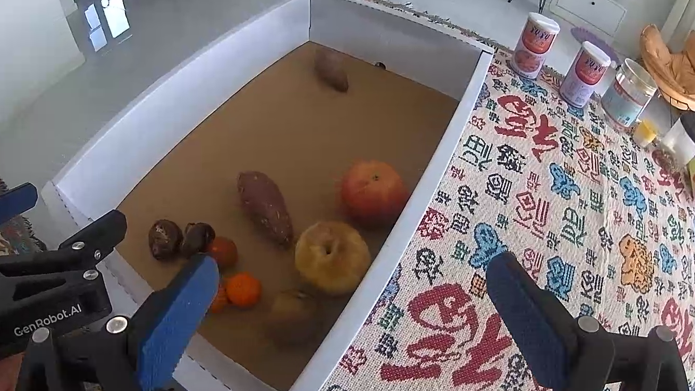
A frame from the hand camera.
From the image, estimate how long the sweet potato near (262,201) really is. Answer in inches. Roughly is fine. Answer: approx. 3 in
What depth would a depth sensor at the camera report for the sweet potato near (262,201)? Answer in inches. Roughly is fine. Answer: approx. 12 in
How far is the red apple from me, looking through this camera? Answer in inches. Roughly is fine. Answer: approx. 12 in
